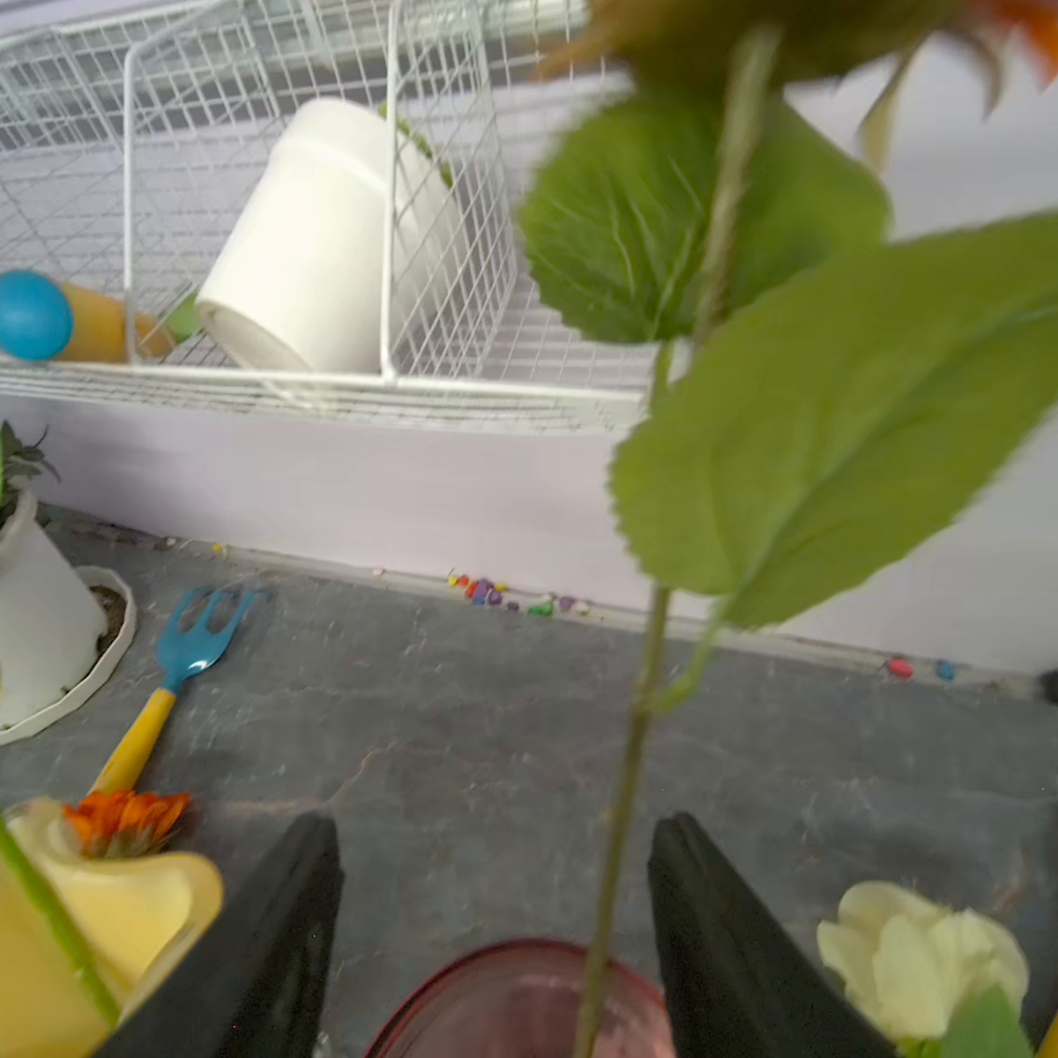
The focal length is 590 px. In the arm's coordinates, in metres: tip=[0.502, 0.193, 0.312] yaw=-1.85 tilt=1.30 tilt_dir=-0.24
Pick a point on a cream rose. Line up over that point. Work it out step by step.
Cream rose: at (922, 945)
Going straight down, the gripper lands at: (537, 990)
Offset right in the picture ≈ 0.175 m
Offset up in the picture ≈ 0.048 m
Picture right, in the arm's axes = (cos(yaw), sin(yaw)) = (cos(-1.85), sin(-1.85)) = (-0.276, -0.961)
Picture up, in the arm's axes = (-sin(yaw), cos(yaw)) = (0.961, -0.276)
Move = offset right * picture right + offset up * picture up = 0.175 * (-0.276, -0.961) + 0.048 * (0.961, -0.276) = (-0.002, -0.181) m
Goal = tip + move = (0.502, 0.193) + (-0.002, -0.181) = (0.500, 0.012) m
Length of the move = sqrt((-0.002)^2 + (-0.181)^2) = 0.181 m
Lined up before the move (within 0.02 m)? 0.181 >= 0.02, so no
